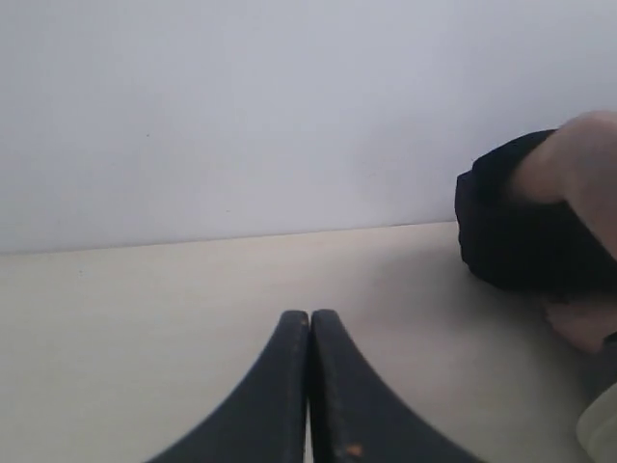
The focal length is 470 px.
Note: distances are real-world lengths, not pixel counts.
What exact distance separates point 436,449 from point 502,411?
1.248ft

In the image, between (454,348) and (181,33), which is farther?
(181,33)

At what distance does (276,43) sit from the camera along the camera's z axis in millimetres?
599

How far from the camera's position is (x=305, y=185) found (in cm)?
68.3

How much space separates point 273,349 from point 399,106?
583mm

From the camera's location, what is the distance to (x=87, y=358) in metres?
0.48

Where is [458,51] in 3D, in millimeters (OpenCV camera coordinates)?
(192, -205, 607)

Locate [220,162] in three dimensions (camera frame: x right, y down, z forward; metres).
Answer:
(-0.121, -0.070, 0.664)

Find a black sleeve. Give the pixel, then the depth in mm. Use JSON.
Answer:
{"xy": [511, 231], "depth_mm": 475}

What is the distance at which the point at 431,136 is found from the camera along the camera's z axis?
65.5 centimetres

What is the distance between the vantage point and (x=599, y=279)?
48.4cm

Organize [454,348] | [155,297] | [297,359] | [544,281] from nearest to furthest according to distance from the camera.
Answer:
[297,359]
[454,348]
[544,281]
[155,297]

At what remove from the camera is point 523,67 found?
2.023 feet

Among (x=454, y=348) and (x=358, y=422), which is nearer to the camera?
(x=358, y=422)

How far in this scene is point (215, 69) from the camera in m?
0.61

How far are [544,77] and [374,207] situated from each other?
27.9cm

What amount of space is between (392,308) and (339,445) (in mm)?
474

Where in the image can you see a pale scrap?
(602,428)

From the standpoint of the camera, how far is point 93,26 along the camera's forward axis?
0.58m
